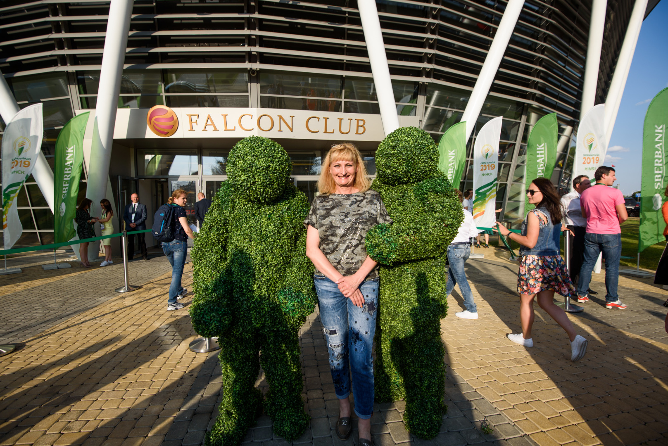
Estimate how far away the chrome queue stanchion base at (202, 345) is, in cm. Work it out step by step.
Edge pixels: (188, 346), (217, 343)
Real size ≈ 33.5 cm
Size in the image = √((217 − 188)² + (346 − 343)²) = 29 px
Focal length ≈ 310 px
Depth = focal length × real size / size in the image = 310 × 33.5 / 29 = 358.1 cm
